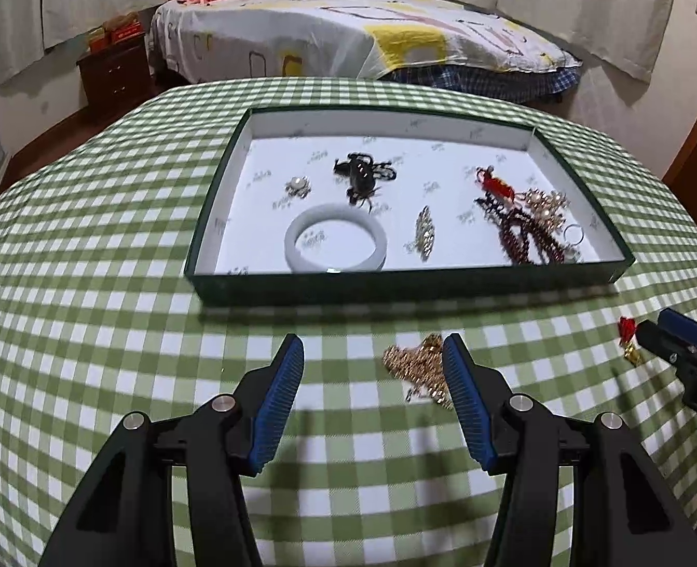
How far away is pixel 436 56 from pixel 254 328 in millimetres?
654

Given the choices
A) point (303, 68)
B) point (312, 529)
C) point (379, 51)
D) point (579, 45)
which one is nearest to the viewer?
point (312, 529)

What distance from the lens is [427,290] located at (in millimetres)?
186

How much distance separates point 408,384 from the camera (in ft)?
0.548

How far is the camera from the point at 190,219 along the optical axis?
0.232 m

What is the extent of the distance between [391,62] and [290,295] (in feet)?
1.685

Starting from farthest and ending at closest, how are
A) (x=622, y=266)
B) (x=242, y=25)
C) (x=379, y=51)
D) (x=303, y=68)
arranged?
(x=242, y=25)
(x=303, y=68)
(x=379, y=51)
(x=622, y=266)

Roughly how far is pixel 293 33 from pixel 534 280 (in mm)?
697

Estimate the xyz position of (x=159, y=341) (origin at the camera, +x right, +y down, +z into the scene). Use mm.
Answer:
(-117, 37, 172)

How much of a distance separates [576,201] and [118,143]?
0.550m

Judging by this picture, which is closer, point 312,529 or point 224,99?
point 312,529

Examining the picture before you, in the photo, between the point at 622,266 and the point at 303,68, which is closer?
the point at 622,266

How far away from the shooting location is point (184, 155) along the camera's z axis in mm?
285

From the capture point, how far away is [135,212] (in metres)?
0.235

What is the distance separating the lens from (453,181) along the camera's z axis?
0.272m

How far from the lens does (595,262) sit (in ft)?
0.581

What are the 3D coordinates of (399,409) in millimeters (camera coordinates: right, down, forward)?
(26, 67, 159)

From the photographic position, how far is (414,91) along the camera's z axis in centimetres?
44.9

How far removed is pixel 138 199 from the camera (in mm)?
244

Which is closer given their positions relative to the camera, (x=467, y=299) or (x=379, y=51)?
(x=467, y=299)

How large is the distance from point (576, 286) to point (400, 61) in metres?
0.519

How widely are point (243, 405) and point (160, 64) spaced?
2.450 meters

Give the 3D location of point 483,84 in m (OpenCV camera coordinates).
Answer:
(0.373, -0.556, 0.714)
